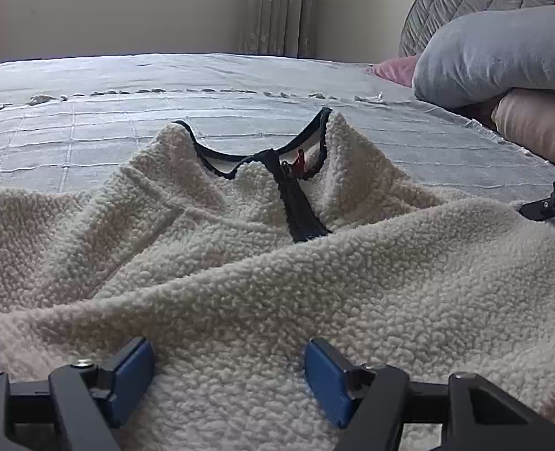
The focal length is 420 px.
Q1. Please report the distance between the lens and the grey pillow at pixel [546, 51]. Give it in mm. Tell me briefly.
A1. Approximately 625 mm.

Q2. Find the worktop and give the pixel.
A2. I can't see the worktop here.

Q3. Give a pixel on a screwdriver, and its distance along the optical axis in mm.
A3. This photo doesn't show any screwdriver.

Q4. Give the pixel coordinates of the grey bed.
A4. [68, 124]

